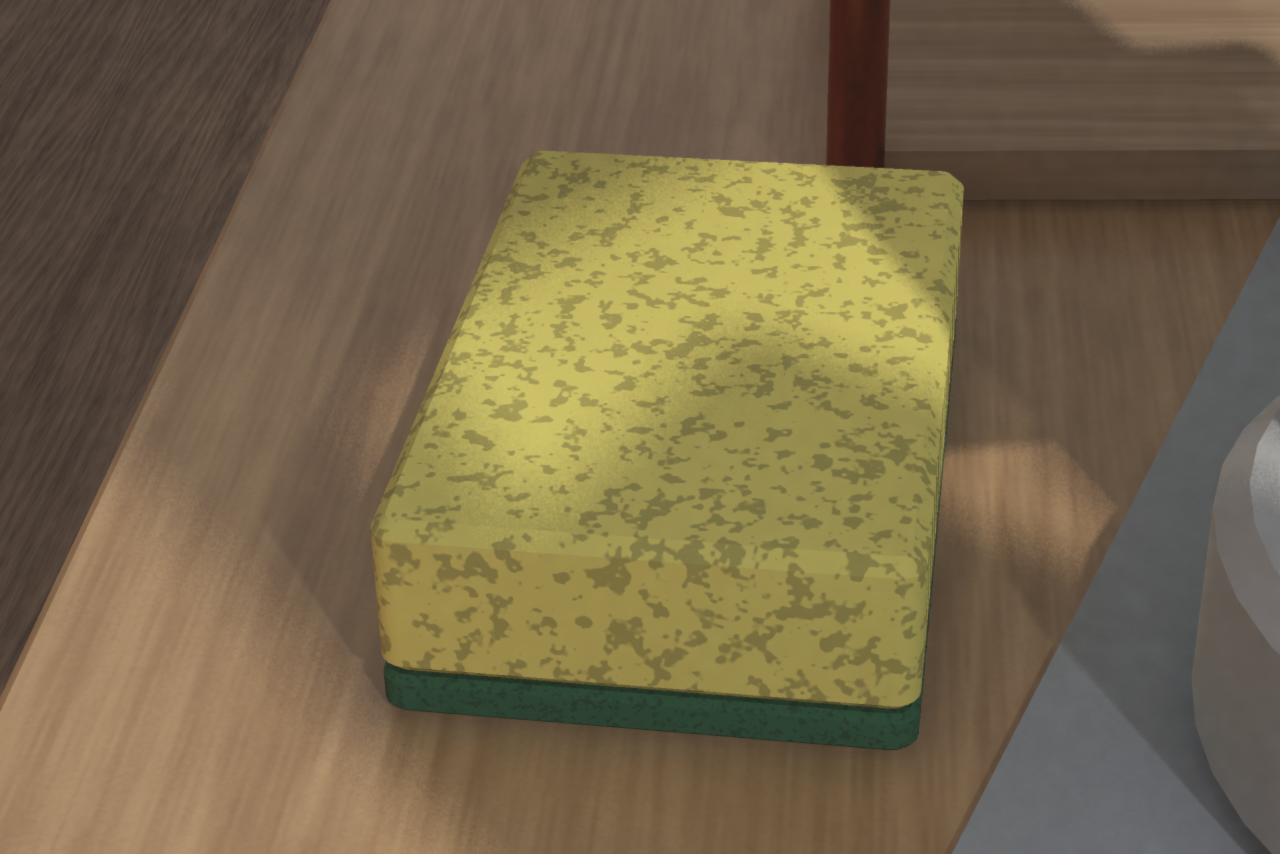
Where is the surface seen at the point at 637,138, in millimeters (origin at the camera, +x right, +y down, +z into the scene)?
(0, -54, 477)

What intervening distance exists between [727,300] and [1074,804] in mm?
91

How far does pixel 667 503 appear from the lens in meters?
0.32

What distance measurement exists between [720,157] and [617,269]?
0.10m

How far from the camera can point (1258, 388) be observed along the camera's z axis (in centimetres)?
39.6

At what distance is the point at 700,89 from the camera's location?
49.4 cm

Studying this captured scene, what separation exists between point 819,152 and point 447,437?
0.512 ft

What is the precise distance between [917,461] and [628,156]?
97 millimetres

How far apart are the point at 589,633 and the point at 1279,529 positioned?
3.39 inches

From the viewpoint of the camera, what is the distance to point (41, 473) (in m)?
1.68

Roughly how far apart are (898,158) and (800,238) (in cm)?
7.3

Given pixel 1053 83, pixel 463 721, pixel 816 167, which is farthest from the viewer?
pixel 1053 83

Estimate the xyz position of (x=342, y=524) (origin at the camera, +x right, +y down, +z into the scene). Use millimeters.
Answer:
(-43, 14, 371)

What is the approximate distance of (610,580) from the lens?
31.7cm

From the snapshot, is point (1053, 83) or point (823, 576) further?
point (1053, 83)

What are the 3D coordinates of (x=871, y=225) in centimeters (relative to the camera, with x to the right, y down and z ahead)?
(3.5, -3.0, 38.3)

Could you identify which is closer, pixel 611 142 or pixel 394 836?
pixel 394 836

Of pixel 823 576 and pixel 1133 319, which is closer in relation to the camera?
pixel 823 576

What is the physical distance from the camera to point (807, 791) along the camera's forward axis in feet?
1.05

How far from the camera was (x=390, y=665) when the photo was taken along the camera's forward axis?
0.33m

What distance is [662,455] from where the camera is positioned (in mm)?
331

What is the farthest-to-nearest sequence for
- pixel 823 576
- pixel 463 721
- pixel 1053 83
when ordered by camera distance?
pixel 1053 83
pixel 463 721
pixel 823 576

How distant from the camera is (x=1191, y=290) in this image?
0.42 metres
